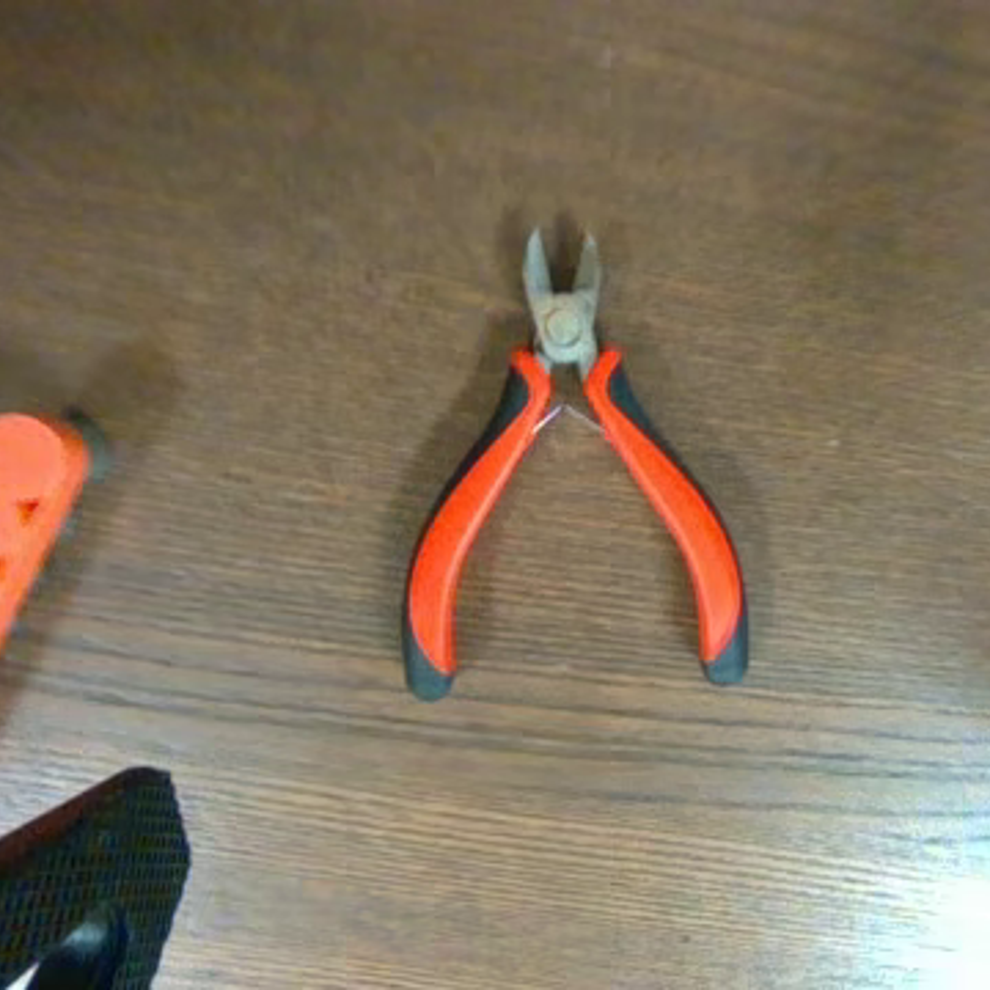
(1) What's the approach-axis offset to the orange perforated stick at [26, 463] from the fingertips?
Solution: The orange perforated stick at [26, 463] is 10 cm ahead.
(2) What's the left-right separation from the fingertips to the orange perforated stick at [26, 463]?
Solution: Should be 12 cm left.
